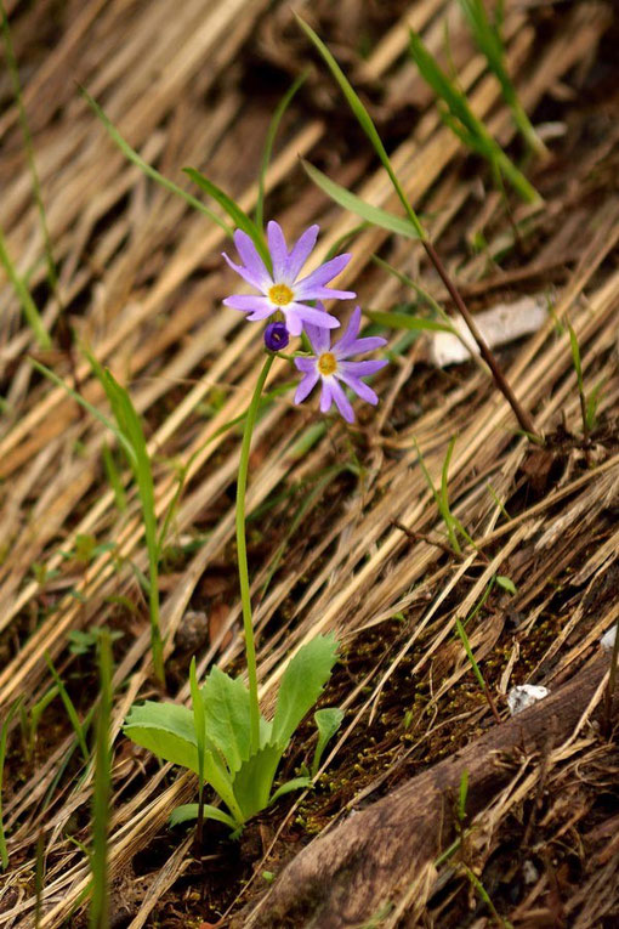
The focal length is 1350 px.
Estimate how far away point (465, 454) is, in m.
0.40
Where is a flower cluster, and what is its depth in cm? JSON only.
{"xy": [304, 316], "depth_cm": 31.7}
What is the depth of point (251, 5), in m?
0.55
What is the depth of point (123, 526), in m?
0.43
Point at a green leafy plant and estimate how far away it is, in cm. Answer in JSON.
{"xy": [231, 735], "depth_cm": 33.7}
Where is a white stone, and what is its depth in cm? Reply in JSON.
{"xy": [489, 329], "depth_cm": 44.9}
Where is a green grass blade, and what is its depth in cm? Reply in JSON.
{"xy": [145, 499], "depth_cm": 37.9}
